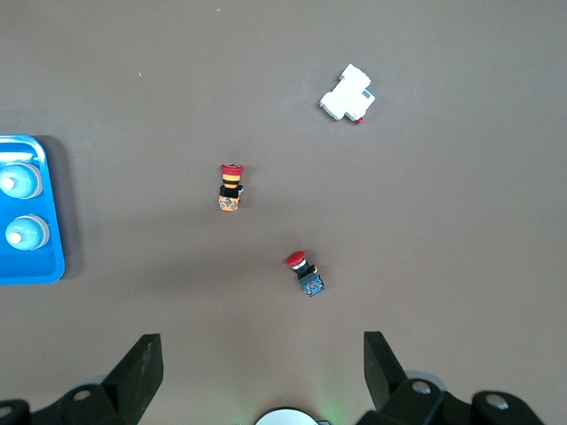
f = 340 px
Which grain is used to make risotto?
Rice
Please tell me whether the spot at (298, 370) or the spot at (18, 184) is farther from the camera.
the spot at (298, 370)
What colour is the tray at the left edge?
Blue
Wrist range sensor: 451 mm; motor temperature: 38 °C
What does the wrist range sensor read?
451 mm
If I drew a straight line from the spot at (298, 370) to the spot at (18, 184), how long would it be?
~60.4 cm
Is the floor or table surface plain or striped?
Plain
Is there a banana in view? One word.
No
